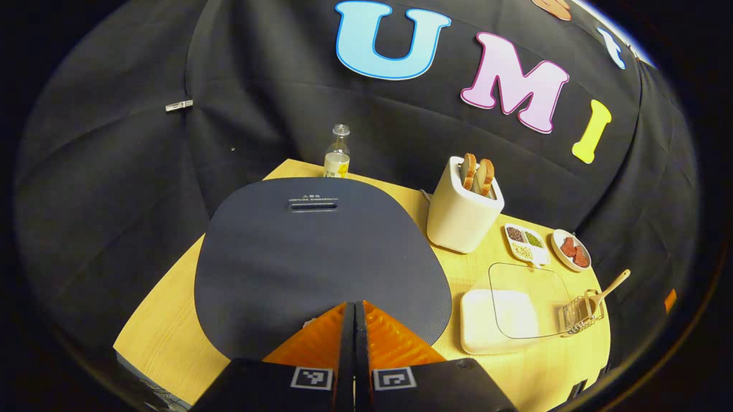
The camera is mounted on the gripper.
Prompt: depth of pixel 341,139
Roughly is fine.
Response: I'd estimate 513mm.

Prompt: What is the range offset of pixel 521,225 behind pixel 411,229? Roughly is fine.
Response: Looks like 420mm.

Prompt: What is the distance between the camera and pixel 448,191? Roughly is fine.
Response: Approximately 446mm.

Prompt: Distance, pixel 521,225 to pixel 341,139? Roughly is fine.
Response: ~632mm

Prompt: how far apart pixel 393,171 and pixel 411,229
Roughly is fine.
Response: My estimate is 499mm.

